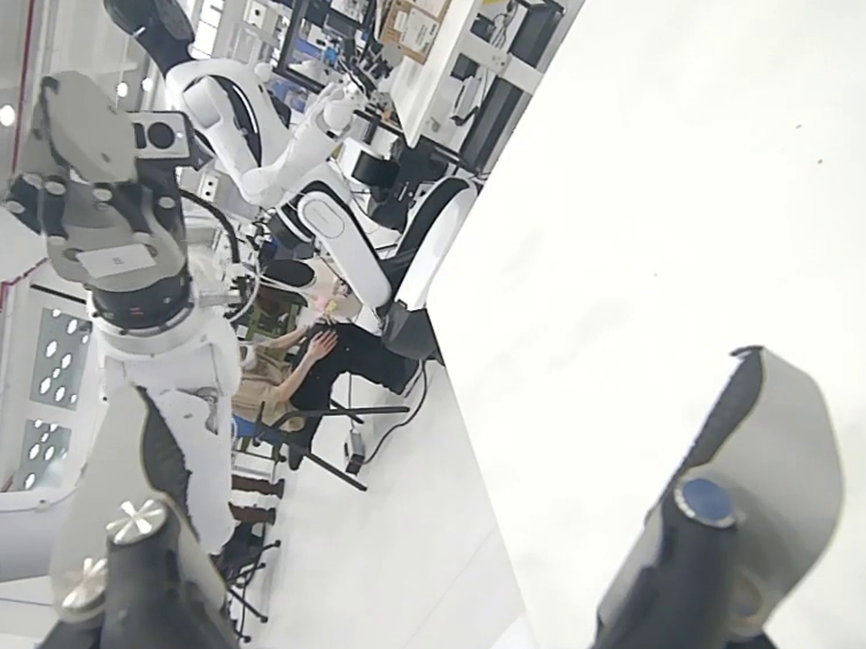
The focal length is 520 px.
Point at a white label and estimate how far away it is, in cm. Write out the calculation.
Pixel: (105, 261)
Edge pixels: (82, 265), (153, 255)
Apparent span = √((153 − 82)² + (265 − 255)²) = 72 px
True span ≈ 4.1 cm
Depth = focal length × true span ÷ apparent span = 520 × 4.1 ÷ 72 = 29.6 cm
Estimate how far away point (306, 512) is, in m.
3.924
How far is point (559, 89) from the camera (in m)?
0.501
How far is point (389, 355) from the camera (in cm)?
251.1
